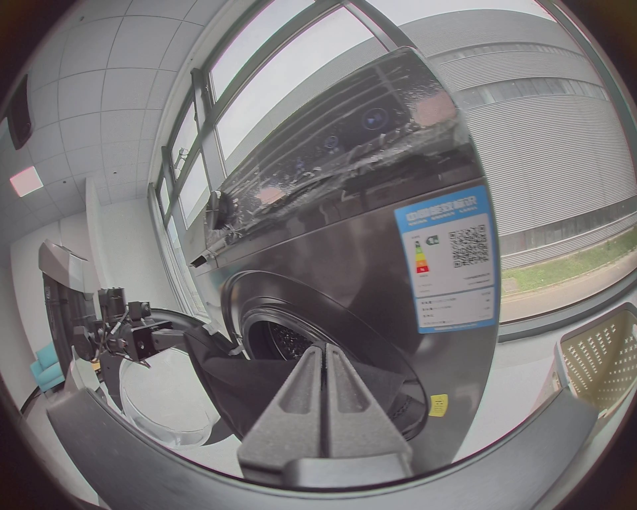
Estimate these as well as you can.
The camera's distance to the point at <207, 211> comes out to 23.9 cm.
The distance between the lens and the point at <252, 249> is 21.4 cm.
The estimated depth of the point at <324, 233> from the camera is 15.2 cm.
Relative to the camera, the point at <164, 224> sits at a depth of 272.0 cm.
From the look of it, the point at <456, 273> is 10.4 cm from the camera.
